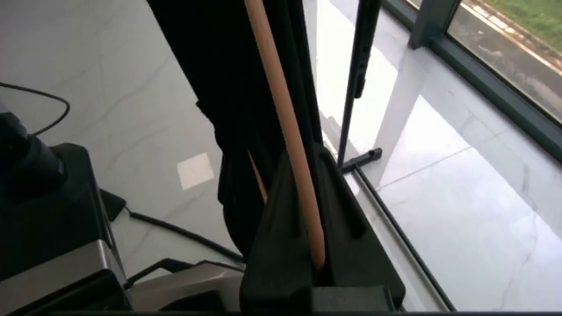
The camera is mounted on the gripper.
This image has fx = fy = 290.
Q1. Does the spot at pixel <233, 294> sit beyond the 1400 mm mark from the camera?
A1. No.

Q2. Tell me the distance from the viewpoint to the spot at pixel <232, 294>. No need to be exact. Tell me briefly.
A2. About 796 mm from the camera.

